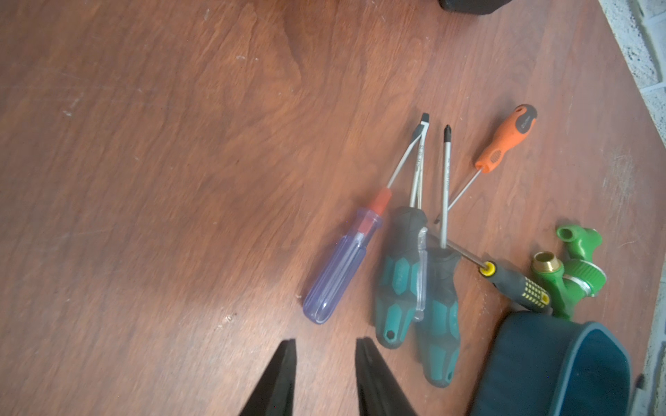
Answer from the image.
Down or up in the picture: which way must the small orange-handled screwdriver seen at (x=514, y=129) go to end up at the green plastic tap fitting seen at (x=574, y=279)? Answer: Down
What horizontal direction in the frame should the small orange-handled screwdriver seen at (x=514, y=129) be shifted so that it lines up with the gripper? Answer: Left
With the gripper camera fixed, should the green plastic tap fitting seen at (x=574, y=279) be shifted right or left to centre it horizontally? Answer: Left
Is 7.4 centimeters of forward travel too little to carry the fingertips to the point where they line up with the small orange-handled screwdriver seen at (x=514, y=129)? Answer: Yes
